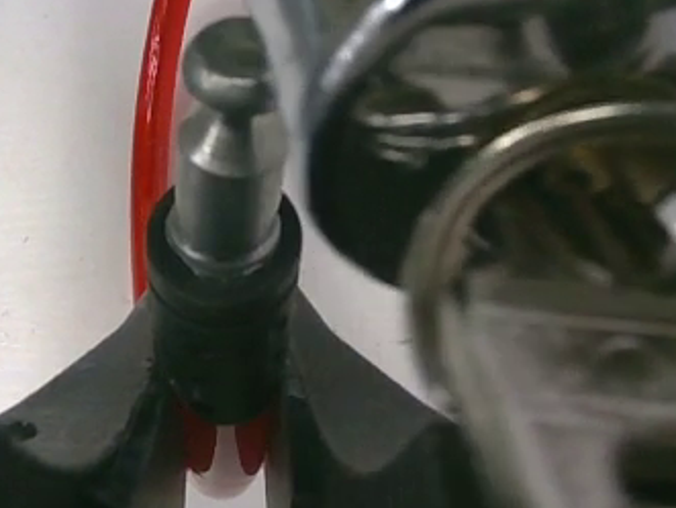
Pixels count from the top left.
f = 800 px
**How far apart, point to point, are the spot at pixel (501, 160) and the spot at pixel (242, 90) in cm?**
2.4 cm

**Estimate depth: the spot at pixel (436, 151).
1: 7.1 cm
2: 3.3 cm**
1

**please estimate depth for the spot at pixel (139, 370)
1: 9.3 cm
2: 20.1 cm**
1

